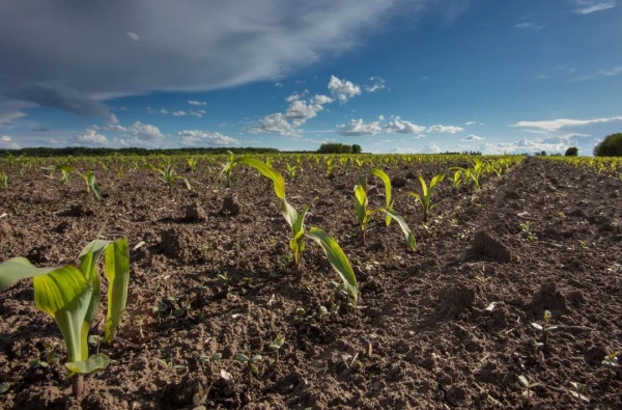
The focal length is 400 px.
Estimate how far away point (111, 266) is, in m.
0.36
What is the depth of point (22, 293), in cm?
46.2
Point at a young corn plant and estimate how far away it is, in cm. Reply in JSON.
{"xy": [305, 233], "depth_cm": 46.1}
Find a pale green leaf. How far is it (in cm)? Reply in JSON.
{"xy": [336, 260], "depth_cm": 42.3}
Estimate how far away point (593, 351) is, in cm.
38.6
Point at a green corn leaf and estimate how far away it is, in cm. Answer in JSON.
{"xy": [116, 284], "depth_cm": 35.9}
